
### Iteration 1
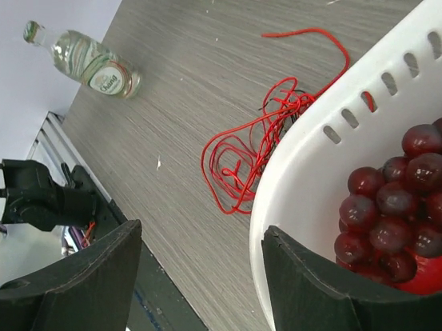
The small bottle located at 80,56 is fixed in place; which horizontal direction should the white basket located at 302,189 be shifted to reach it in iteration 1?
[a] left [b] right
[a] left

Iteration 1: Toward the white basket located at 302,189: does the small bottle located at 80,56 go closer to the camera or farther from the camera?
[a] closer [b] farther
[a] closer


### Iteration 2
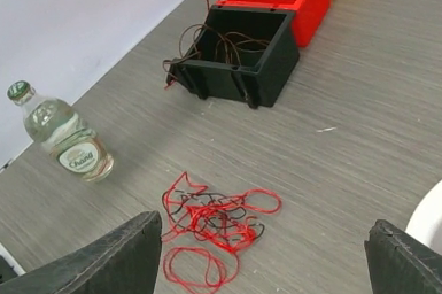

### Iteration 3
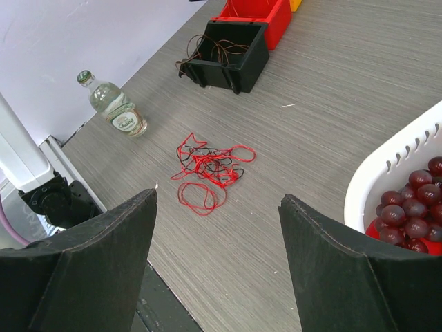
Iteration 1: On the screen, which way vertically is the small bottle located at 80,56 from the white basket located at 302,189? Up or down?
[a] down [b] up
[b] up

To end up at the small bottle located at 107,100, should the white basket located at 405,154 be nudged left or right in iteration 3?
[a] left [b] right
[a] left

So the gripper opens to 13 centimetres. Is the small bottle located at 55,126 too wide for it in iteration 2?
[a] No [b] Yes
[a] No

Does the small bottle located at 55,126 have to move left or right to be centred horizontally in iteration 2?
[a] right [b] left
[a] right

